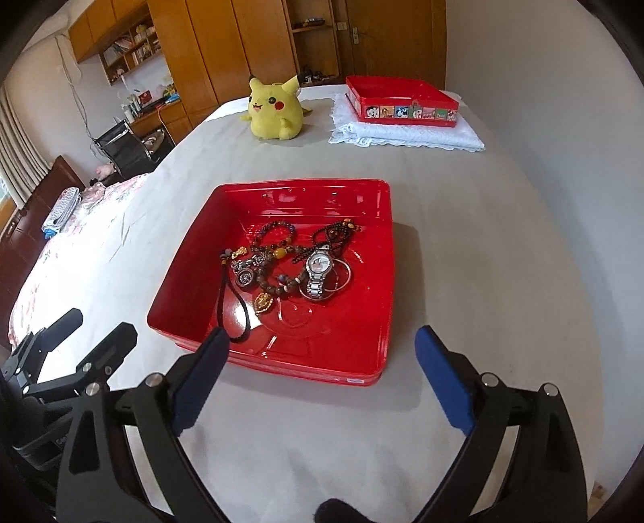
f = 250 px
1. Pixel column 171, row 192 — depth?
47.3 cm.
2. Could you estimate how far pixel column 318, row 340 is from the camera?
25.7 cm.
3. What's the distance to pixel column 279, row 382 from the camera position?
23.4 cm.
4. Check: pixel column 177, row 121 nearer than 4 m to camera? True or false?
True.
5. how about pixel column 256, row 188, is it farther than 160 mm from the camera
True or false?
True.
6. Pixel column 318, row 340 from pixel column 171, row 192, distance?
47.4 cm.
